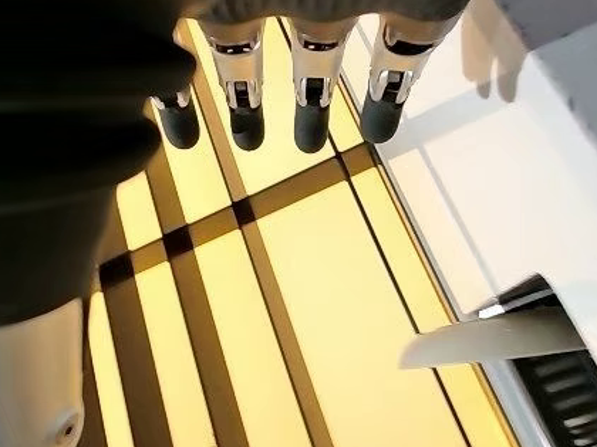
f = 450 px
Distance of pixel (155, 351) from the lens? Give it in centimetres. 77.7 centimetres, roughly.
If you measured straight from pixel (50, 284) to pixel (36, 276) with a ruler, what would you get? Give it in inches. ~0.1 inches
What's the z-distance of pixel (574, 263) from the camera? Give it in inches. 5.4 inches.
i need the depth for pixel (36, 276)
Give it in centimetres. Around 5.9 centimetres.
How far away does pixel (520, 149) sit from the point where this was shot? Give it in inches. Roughly 5.6 inches.
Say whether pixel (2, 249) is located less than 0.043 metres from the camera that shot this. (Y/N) N.
